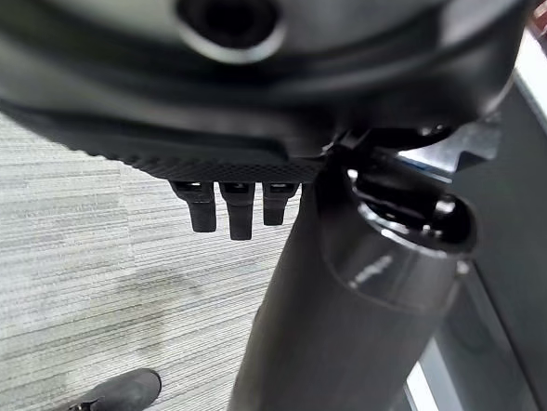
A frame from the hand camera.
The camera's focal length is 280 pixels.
- distance camera to the spot at pixel (x=377, y=282): 7.3 cm.
- distance camera to the spot at pixel (x=273, y=195): 12.9 cm.
- distance camera to the spot at pixel (x=50, y=244): 51.7 cm.
